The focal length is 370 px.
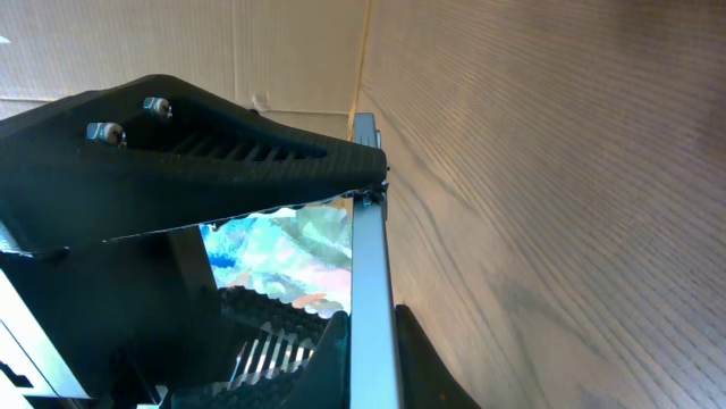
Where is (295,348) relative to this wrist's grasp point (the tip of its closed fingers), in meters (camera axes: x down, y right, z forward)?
(0.019, -0.024, 0.042)

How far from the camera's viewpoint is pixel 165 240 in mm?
124

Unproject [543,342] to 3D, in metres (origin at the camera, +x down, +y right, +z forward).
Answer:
(0.096, 0.127, 0.252)

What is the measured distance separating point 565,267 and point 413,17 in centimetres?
34.8

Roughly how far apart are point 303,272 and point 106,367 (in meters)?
0.839

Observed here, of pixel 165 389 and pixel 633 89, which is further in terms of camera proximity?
pixel 633 89

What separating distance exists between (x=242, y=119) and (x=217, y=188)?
31mm

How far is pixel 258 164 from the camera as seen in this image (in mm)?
80

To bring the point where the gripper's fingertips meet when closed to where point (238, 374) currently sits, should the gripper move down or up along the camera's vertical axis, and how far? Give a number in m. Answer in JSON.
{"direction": "down", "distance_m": 0.026}

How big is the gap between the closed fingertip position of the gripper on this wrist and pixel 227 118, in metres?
0.066

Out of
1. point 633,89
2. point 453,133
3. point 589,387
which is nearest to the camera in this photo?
point 633,89

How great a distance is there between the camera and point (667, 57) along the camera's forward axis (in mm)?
174

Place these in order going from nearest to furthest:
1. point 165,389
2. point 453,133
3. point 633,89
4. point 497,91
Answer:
point 165,389 < point 633,89 < point 497,91 < point 453,133

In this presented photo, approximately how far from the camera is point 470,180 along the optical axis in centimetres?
33.7

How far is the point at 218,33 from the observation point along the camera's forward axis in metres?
0.587

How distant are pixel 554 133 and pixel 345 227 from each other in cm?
66.5

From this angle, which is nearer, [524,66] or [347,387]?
[347,387]

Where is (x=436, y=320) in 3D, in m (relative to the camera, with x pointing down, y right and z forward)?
(0.131, 0.085, 0.407)

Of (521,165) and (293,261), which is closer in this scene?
(521,165)

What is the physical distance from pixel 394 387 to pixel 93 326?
0.079m

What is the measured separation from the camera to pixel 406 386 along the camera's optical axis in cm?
6.7

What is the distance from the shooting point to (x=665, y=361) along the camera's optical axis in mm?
177

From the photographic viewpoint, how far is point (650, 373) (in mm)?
184

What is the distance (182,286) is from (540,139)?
0.236 meters

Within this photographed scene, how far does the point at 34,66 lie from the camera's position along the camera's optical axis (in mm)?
556

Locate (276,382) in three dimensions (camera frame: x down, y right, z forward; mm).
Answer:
(60, -28, 123)

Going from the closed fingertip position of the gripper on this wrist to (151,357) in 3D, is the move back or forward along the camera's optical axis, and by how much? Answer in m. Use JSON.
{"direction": "forward", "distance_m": 0.025}
